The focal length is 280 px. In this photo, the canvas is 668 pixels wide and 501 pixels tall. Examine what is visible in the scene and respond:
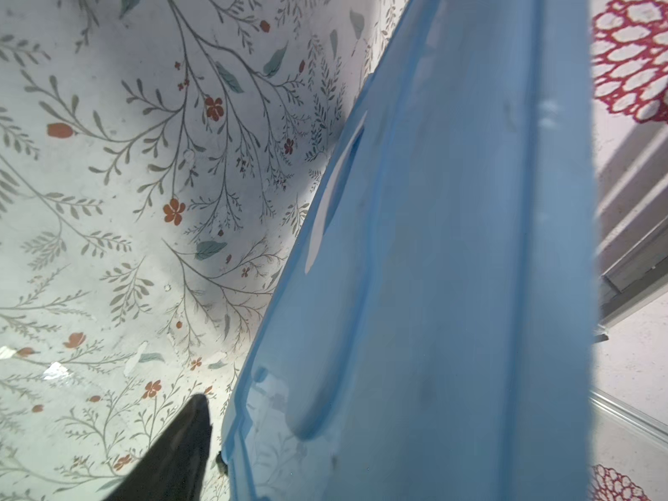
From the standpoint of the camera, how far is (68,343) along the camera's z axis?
0.535 ft

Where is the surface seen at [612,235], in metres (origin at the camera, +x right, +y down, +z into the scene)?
(0.482, -0.026, 0.585)

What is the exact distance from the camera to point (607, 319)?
693 millimetres

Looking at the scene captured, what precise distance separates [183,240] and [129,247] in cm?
3.9

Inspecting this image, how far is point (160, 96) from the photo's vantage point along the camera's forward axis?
0.506 ft

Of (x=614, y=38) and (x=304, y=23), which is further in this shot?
(x=614, y=38)

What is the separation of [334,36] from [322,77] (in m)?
0.03

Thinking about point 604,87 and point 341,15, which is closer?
point 341,15

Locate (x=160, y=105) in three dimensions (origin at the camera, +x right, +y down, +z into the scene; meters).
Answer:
(-0.104, -0.082, 0.156)

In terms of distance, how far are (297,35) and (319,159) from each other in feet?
0.38

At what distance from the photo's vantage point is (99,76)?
127 mm

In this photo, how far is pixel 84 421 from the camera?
197mm

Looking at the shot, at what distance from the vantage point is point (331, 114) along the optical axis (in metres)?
0.30

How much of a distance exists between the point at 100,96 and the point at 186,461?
16.3 centimetres

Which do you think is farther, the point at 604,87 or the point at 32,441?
the point at 604,87

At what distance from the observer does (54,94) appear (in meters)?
0.12

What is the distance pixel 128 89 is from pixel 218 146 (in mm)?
66

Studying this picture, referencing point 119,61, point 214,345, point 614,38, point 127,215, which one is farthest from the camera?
point 614,38

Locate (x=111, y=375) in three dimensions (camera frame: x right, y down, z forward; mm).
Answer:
(-176, 93, 201)

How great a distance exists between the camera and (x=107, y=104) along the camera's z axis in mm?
133

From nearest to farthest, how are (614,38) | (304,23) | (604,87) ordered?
(304,23) < (614,38) < (604,87)

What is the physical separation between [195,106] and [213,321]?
0.19 m

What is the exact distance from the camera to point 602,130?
19.10 inches
